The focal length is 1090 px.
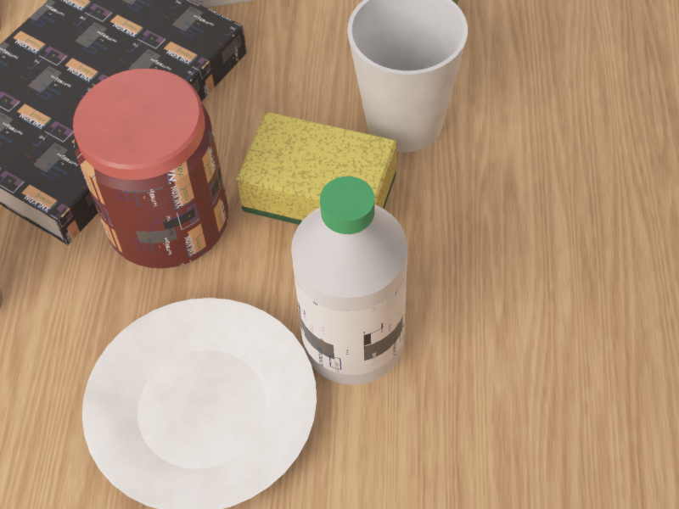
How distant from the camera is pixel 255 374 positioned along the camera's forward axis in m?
0.717

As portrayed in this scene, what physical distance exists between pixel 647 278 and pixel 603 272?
0.029 metres

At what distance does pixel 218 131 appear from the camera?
0.832 metres

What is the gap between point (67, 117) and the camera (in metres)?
0.804

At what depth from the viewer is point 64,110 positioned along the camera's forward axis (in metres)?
0.808

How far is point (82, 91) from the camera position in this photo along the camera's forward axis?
0.817m

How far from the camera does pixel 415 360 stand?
72.3cm

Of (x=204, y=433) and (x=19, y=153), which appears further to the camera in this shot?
(x=19, y=153)

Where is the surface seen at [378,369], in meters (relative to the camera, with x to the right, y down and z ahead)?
(0.026, 0.074, 0.706)

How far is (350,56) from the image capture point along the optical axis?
0.869 m

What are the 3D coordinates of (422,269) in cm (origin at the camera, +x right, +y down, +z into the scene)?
(5.8, 1.0, 76.1)

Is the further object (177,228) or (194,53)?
(194,53)

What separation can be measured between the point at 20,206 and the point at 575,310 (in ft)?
1.305

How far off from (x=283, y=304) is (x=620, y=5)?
384mm

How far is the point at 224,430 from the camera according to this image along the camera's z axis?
0.696 m

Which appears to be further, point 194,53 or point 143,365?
point 194,53

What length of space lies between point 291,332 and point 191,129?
0.148 metres
